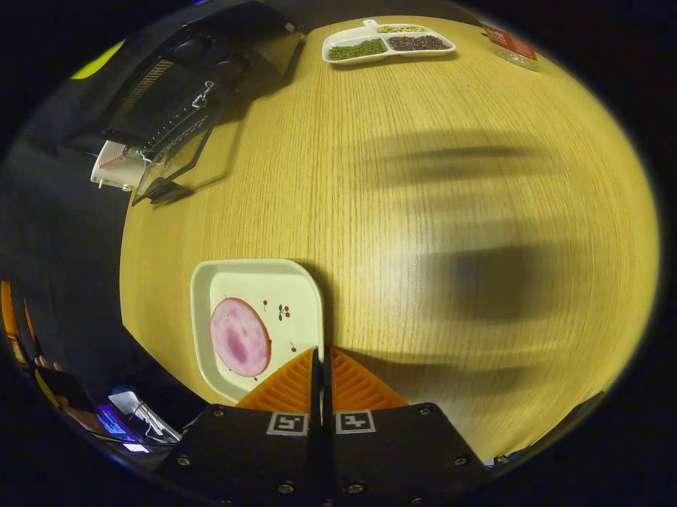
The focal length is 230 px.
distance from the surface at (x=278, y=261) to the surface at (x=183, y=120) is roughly 26.4 centimeters
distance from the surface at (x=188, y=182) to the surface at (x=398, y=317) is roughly 31.5 centimeters
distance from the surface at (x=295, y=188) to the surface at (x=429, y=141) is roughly 11.0 centimeters
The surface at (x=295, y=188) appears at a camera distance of 17.0 centimeters.
